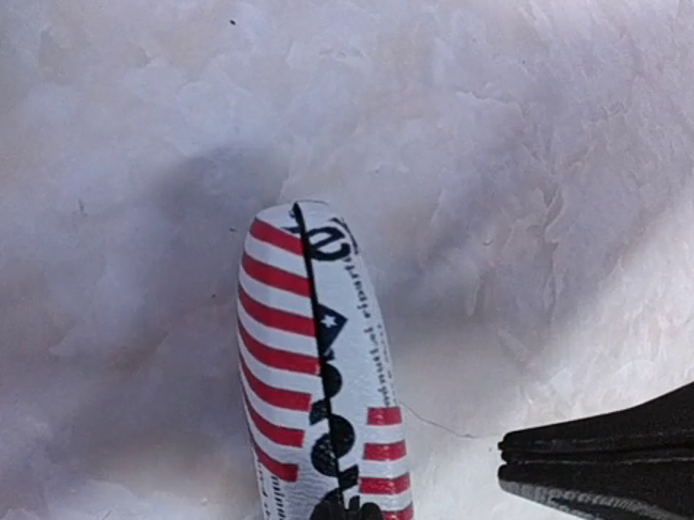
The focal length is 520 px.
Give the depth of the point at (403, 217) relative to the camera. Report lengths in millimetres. 186mm.
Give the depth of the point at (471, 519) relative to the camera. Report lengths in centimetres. 18cm.
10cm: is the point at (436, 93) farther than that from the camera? Yes.
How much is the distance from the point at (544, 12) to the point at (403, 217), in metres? 0.16m.
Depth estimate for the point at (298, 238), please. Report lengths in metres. 0.11m.
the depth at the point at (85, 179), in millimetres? 142mm.
